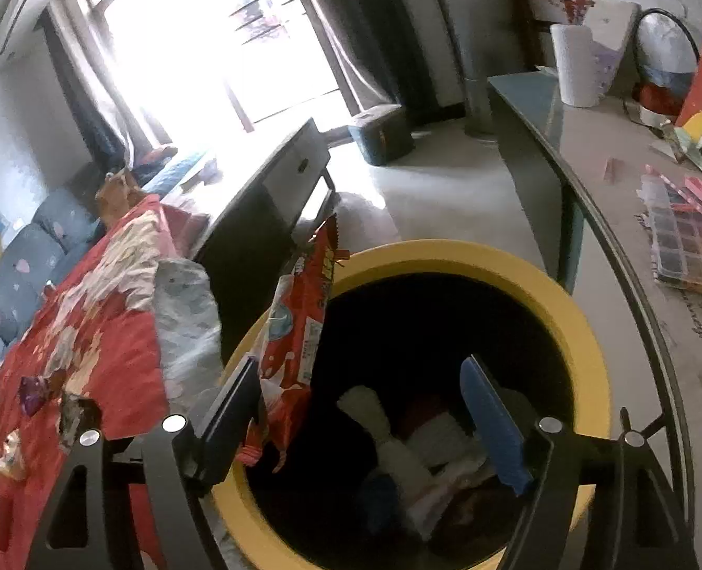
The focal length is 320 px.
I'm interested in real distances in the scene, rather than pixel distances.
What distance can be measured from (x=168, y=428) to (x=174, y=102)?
2.805m

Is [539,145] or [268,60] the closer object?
[539,145]

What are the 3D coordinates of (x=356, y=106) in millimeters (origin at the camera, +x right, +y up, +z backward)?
(26, 1159, -1865)

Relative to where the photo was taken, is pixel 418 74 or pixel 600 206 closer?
pixel 600 206

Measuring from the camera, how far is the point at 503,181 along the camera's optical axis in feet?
3.594

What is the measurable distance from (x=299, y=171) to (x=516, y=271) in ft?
3.568

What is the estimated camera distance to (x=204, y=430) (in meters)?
0.070

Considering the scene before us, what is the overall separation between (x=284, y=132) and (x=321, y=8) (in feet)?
2.562

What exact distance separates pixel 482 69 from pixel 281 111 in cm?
145.5

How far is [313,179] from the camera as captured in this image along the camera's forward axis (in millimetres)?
1261

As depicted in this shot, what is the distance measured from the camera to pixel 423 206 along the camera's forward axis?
46.50 inches

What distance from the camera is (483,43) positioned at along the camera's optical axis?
40.53 inches

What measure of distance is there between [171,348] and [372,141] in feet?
4.688

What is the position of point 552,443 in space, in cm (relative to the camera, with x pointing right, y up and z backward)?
(4.7, -3.8, -5.8)

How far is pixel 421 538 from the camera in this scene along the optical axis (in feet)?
0.828

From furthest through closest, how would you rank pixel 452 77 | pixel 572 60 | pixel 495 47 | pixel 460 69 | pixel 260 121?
pixel 260 121
pixel 452 77
pixel 460 69
pixel 495 47
pixel 572 60

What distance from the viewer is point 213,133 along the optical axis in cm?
208.3

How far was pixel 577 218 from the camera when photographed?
397mm

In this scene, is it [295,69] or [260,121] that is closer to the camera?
[295,69]

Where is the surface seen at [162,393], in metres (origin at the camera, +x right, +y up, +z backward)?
(-0.132, -0.076, -0.187)

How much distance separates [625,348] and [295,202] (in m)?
1.065

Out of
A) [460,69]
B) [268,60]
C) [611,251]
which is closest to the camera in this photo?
[611,251]

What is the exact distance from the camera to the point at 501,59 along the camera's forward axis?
1.070 meters
